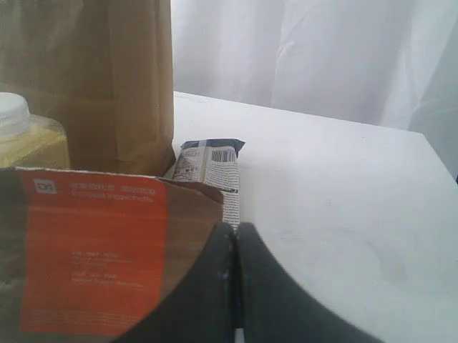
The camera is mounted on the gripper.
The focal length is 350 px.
For the fingertips to be even with the bottle, the arm must advance seventeen centimetres.
Along the tool axis, the bag near 88,62 sits beyond the tool tip by twenty-two centimetres.
To bring the jaws onto the bag near 88,62 vertically in the wrist view, the gripper should travel four centimetres up.
With the gripper as reference, the bottle sits to the left.
